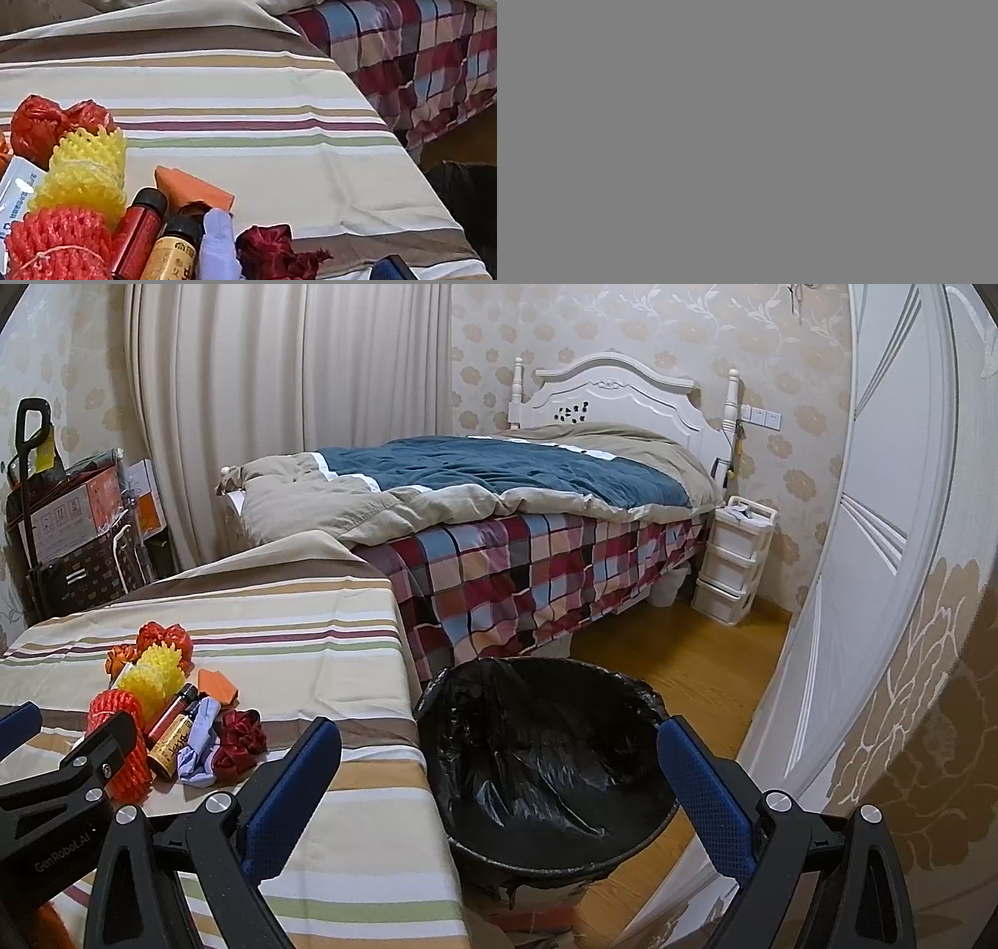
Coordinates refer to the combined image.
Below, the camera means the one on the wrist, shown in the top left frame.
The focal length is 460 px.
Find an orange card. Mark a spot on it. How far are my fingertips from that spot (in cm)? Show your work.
Where the fingertips would meet: at (180, 258), depth ~ 13.1 cm
Orange card: at (195, 191), depth ~ 26.3 cm
Ahead = object depth - fingertip depth = 26.3 - 13.1 = 13.2 cm
Right of the fingertips ~ 0.8 cm
Down from the fingertips ~ -0.4 cm
Straight-line distance = sqrt(ahead**2 + right**2 + down**2) = sqrt(13.2**2 + 0.8**2 + (-0.4)**2) = 13.2 cm
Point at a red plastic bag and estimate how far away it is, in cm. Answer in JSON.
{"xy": [49, 123], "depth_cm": 29.9}
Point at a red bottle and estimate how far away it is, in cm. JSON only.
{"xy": [139, 239], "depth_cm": 23.5}
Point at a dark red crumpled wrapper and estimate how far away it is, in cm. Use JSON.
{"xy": [281, 265], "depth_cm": 22.2}
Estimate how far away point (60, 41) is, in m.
0.469
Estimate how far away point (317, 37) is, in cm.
62.6
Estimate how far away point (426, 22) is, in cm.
77.1
